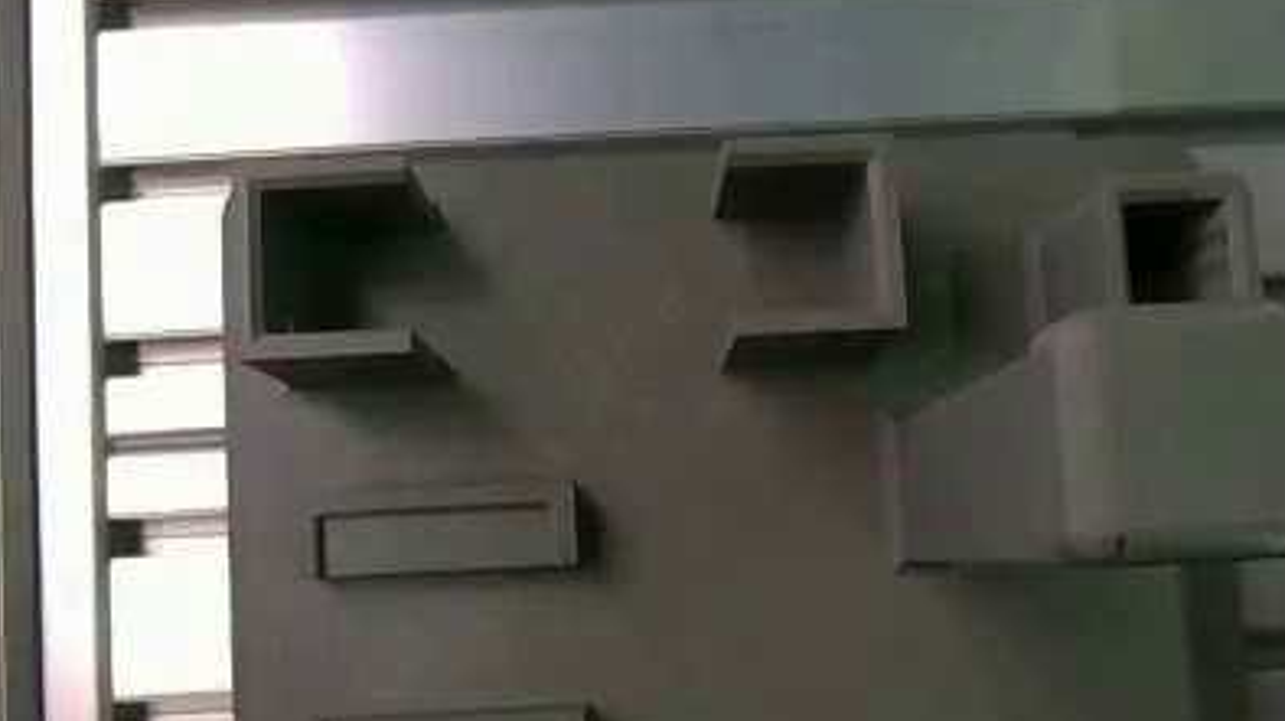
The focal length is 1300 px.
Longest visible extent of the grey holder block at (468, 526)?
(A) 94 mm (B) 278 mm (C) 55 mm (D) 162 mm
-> (C)
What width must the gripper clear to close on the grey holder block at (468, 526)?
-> 18 mm
